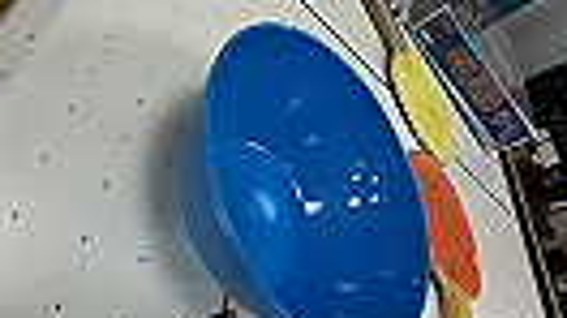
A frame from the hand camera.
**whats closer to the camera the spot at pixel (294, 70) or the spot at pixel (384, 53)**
The spot at pixel (294, 70) is nearer.

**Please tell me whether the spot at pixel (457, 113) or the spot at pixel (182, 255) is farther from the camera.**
The spot at pixel (457, 113) is more distant.

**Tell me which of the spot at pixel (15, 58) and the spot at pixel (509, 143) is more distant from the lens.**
The farther one is the spot at pixel (509, 143).

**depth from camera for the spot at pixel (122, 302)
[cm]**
15.8 cm or so.

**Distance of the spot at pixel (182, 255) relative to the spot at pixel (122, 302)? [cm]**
I'd say 3.4 cm.

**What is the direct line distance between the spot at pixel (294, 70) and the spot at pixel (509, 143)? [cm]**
Around 56.2 cm, point to point.

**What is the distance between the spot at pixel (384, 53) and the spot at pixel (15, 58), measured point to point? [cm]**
Roughly 40.9 cm in a straight line.

